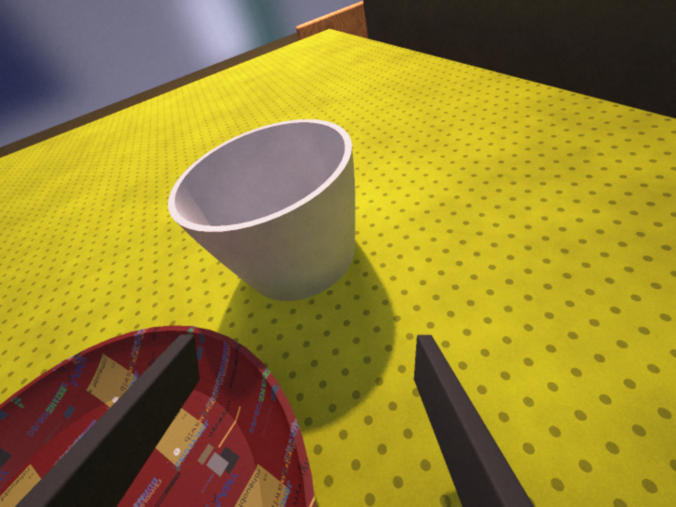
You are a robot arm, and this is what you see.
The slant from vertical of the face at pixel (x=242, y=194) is 10 degrees.
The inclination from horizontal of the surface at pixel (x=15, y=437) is 36 degrees.
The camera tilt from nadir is 45 degrees.
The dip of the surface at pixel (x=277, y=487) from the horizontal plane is 34 degrees.
